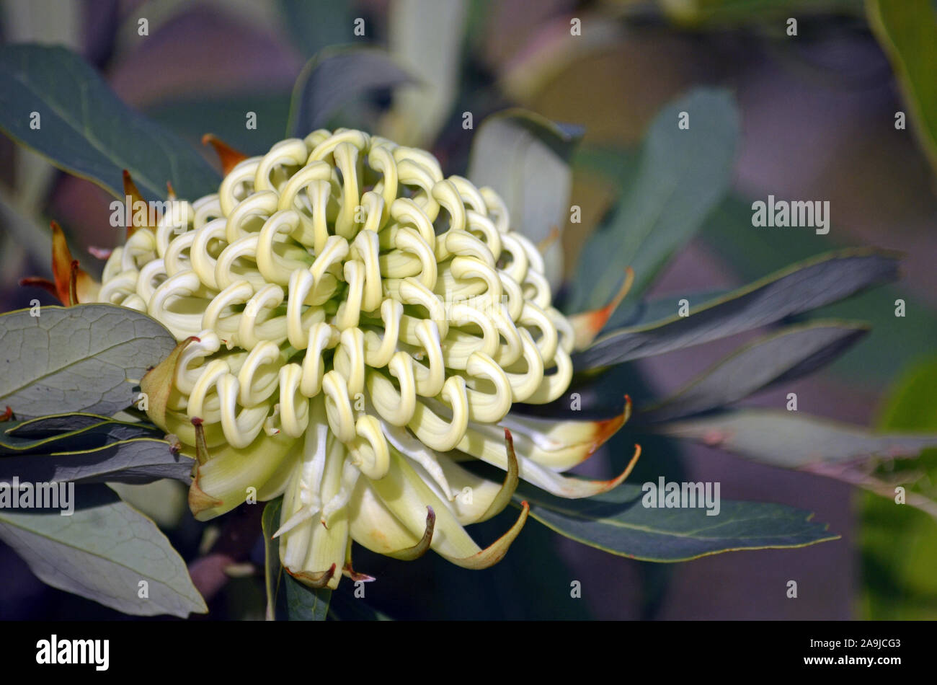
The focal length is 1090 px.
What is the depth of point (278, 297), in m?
0.222
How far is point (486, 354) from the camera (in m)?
0.226
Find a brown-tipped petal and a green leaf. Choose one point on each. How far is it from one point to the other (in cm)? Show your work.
Brown-tipped petal: pixel (162, 384), depth ~ 20.7 cm
Green leaf: pixel (748, 307), depth ~ 22.7 cm
Gap in the image plane ~ 11.7 cm
Depth gap = 22.7 - 20.7 = 2.0 cm
Total distance = sqrt(gap in the image plane**2 + depth gap**2) = sqrt(11.7**2 + 2.0**2) = 11.9 cm
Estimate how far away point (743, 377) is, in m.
0.248
